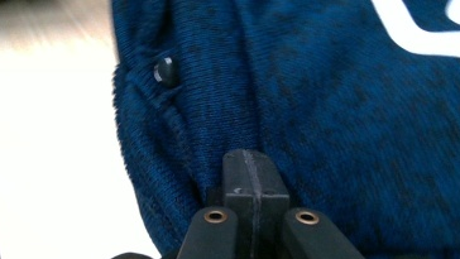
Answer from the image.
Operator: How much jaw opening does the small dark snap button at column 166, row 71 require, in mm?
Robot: 13 mm
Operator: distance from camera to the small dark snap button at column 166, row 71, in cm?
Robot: 13.8 cm
